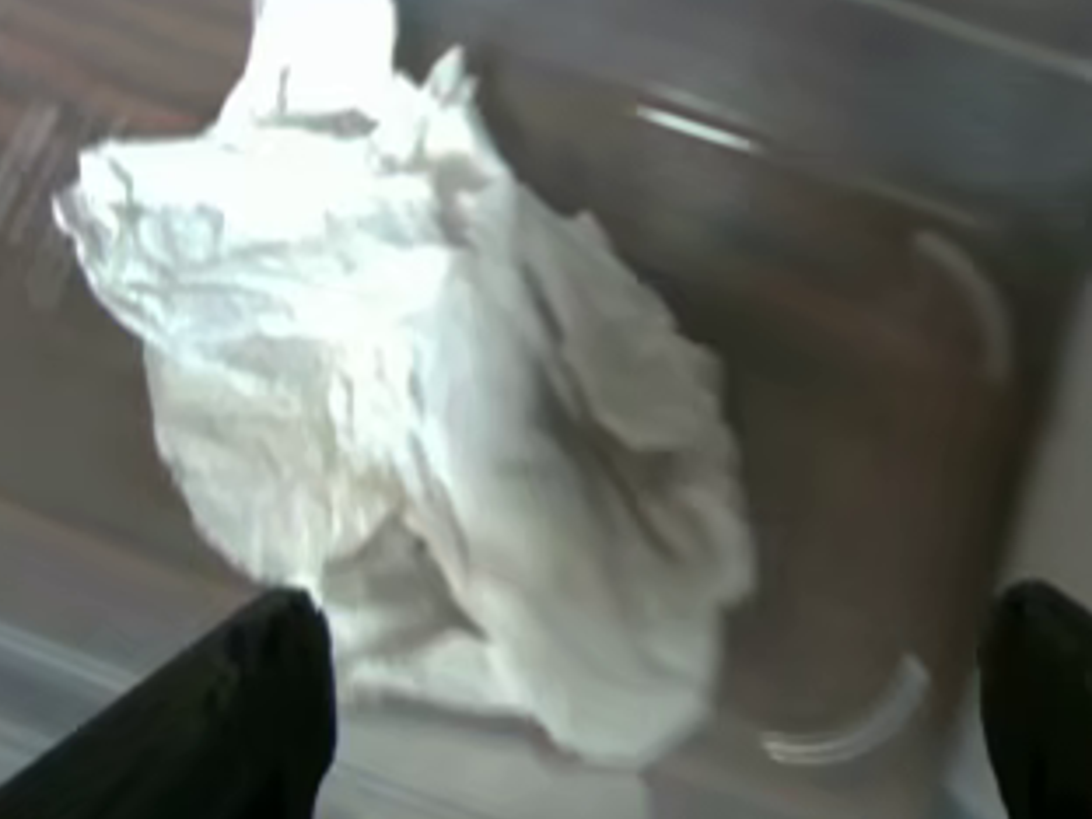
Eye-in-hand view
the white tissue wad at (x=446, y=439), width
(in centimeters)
That'd be about 8.2cm.
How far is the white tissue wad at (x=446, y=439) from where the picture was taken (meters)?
Roughly 0.180m from the viewpoint.
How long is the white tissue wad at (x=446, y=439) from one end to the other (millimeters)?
I'd put the white tissue wad at (x=446, y=439) at 131mm.
